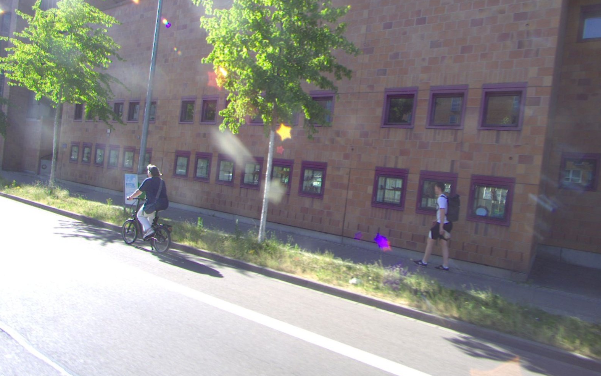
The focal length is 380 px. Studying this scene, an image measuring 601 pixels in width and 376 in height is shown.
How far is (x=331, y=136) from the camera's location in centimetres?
1070

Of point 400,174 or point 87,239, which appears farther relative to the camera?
point 400,174

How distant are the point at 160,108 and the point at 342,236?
9.50 metres

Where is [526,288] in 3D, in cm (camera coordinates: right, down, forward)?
(456, 195, 736)

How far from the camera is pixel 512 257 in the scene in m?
7.87

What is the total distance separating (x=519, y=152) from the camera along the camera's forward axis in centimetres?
790

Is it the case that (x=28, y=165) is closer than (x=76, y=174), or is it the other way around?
(x=76, y=174)

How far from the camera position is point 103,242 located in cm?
802

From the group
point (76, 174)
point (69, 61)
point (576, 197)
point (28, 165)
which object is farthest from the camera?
point (28, 165)

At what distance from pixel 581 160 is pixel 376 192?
19.5ft

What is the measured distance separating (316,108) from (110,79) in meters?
10.5

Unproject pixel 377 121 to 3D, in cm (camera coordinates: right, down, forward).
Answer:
(206, -169, 988)

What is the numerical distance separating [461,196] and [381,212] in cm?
215

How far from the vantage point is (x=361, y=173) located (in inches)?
396

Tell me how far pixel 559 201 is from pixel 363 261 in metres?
6.45

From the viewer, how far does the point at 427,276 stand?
707cm

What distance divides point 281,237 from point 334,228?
58.1 inches

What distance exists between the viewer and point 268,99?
299 inches

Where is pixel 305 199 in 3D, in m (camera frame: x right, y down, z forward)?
(0.15, 0.31, 11.08)

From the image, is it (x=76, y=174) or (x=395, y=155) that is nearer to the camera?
(x=395, y=155)

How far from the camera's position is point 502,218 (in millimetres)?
8252

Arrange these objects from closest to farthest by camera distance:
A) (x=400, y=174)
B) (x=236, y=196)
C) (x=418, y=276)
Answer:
(x=418, y=276) < (x=400, y=174) < (x=236, y=196)

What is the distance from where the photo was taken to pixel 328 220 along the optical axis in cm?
1060
